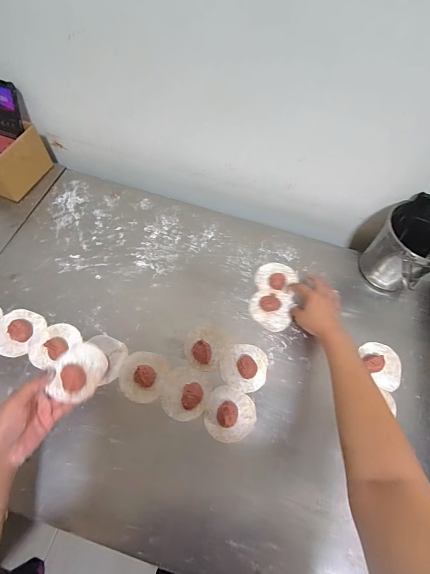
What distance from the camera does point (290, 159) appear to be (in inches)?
30.37

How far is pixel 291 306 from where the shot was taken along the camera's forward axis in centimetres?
57.8

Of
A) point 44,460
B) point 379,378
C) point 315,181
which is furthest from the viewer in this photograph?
point 315,181

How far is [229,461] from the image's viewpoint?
1.514ft

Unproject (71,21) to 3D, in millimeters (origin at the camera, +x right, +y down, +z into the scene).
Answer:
(-280, -520, 587)

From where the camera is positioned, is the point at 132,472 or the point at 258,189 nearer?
the point at 132,472

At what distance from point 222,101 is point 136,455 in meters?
0.76

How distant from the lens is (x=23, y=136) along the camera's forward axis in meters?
0.61

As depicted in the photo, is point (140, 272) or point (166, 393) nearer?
point (166, 393)

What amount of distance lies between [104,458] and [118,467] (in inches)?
0.99

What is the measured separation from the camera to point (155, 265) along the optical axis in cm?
60.6

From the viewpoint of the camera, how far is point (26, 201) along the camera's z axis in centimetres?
65.5

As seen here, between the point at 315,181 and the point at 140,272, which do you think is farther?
the point at 315,181

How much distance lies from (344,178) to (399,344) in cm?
42.0

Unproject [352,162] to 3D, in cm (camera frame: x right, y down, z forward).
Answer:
(33.2, -30.1, 72.6)

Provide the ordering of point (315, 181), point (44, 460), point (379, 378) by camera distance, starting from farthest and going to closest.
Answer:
1. point (315, 181)
2. point (379, 378)
3. point (44, 460)

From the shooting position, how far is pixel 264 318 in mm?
568

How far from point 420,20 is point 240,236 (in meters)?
0.52

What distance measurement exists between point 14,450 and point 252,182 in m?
0.74

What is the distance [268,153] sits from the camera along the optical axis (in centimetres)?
77.5

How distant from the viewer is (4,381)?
49.2 cm

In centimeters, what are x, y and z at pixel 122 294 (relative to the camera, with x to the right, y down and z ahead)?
(-17.7, 1.5, 57.7)

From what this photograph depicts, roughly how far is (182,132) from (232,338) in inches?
21.04
